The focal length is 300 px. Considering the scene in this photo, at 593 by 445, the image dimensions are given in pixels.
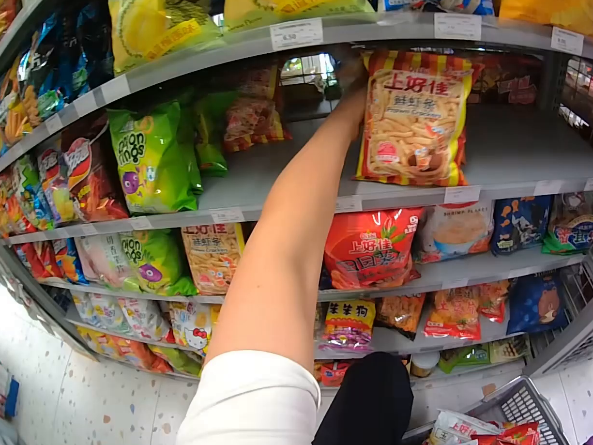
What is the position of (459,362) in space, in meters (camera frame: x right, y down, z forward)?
(0.485, 0.457, 0.765)

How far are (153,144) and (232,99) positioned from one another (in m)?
0.218

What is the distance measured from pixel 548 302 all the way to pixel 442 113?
1.835ft

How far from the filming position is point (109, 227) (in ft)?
1.617

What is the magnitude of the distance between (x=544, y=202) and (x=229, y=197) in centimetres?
58.4

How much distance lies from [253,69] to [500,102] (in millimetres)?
564

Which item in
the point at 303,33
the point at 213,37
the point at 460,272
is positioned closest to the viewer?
the point at 303,33

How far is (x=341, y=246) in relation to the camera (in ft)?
1.356

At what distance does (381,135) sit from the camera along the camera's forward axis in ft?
1.170

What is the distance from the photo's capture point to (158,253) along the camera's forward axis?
554 mm

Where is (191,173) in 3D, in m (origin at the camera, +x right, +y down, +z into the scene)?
(-0.183, -0.079, 0.483)

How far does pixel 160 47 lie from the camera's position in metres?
0.279

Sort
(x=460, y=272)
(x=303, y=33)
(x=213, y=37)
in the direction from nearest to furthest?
(x=303, y=33)
(x=213, y=37)
(x=460, y=272)

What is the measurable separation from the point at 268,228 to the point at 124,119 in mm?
331

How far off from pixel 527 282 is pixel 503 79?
494mm

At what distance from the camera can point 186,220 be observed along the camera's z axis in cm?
45.7

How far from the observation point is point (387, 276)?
44.5 cm

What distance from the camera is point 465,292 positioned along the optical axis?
609 millimetres

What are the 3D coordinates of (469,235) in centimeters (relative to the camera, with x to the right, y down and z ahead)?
(31.4, 2.7, 48.2)

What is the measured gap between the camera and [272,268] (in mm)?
237

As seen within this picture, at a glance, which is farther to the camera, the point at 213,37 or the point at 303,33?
the point at 213,37

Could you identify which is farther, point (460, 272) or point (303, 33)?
point (460, 272)
